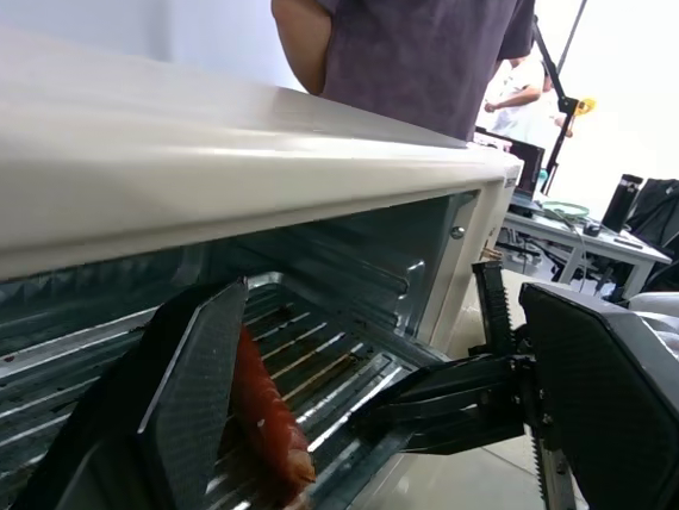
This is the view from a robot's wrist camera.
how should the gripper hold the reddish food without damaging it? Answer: grip it gently around the middle
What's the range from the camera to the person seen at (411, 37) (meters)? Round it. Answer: 0.78 m
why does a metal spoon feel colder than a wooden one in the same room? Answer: metal conducts heat away from your hand faster than wood does.
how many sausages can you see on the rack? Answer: there is one sausage on the rack.
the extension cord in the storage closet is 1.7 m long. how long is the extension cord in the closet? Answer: the extension cord is 1.7 m long.
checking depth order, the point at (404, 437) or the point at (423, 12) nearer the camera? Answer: the point at (404, 437)
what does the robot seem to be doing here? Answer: it seems to be using its gripper to put food into or take it out of a small oven.
